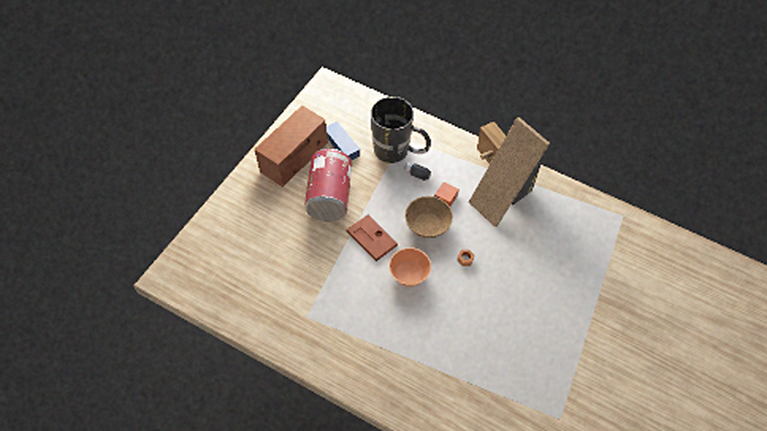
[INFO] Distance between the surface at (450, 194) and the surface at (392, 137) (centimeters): 14.5
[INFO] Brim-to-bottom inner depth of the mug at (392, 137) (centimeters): 9.6
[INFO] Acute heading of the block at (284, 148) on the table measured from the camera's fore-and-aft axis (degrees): 36
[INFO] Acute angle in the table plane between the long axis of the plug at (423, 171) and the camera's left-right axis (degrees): 26
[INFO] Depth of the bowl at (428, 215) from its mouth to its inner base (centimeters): 2.6
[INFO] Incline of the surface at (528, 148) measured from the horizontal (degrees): 64
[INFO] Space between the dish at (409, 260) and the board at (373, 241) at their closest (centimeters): 2.7
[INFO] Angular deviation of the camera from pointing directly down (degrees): 34
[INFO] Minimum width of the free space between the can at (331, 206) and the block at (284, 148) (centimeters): 2.3
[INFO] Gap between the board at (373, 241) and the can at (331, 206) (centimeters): 2.0
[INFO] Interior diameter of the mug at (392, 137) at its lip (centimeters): 7.3
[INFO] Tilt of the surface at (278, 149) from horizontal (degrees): 1
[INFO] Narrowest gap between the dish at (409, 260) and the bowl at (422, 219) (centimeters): 3.0
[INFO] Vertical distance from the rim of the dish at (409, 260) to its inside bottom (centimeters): 2.6
